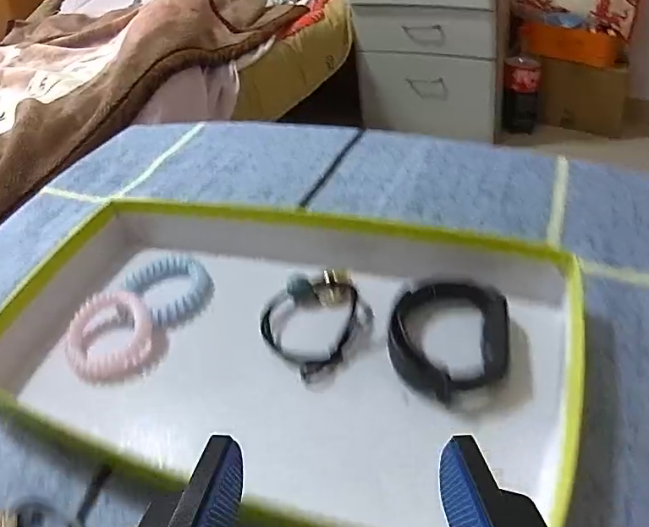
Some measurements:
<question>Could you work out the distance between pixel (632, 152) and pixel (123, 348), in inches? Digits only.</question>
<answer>59.7</answer>
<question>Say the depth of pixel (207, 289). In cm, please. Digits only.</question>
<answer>28.0</answer>
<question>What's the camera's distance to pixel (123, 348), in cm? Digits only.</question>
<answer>25.5</answer>
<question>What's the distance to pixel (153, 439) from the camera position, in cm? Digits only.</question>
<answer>20.9</answer>
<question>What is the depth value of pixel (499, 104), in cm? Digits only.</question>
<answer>135.6</answer>
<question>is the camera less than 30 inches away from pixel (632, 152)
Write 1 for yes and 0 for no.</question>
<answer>0</answer>
